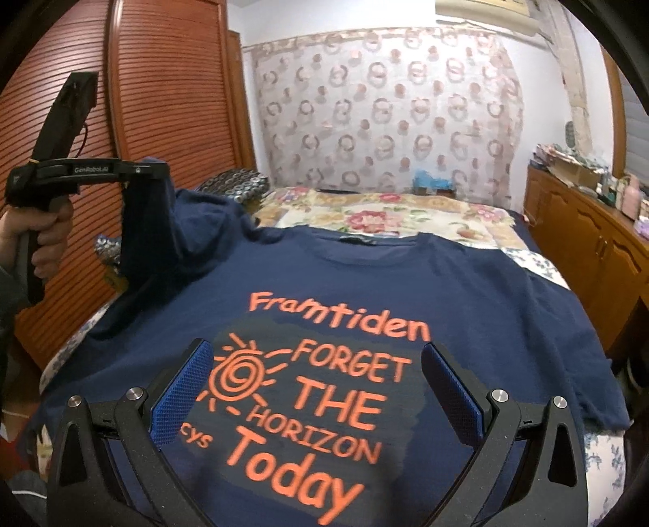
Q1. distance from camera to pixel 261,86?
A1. 1786 mm

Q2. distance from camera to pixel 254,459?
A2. 129 mm

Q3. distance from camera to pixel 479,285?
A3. 250 mm

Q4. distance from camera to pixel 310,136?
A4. 1954 mm

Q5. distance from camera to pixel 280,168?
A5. 2204 mm

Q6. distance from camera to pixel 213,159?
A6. 1088 mm

